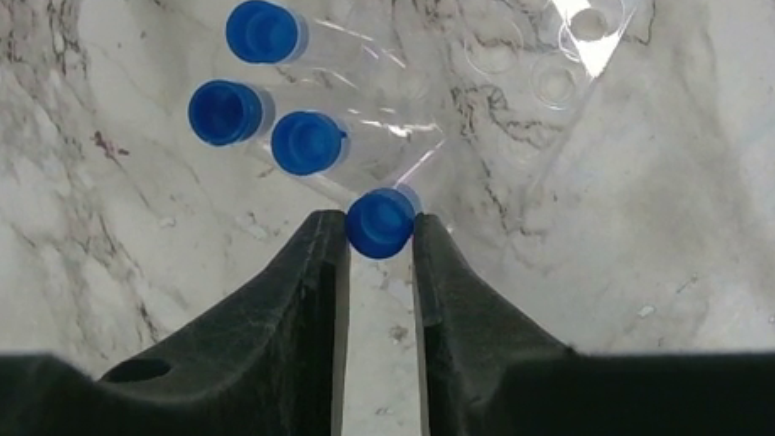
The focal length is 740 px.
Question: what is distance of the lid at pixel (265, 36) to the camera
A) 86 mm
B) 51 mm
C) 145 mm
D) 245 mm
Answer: C) 145 mm

